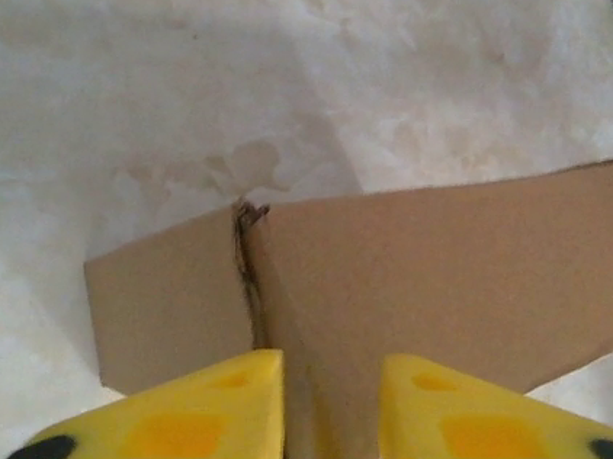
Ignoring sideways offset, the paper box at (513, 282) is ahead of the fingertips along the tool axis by 5.4cm.
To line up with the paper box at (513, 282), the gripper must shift right.
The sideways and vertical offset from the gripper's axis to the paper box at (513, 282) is 4.8cm to the right and 2.1cm down.
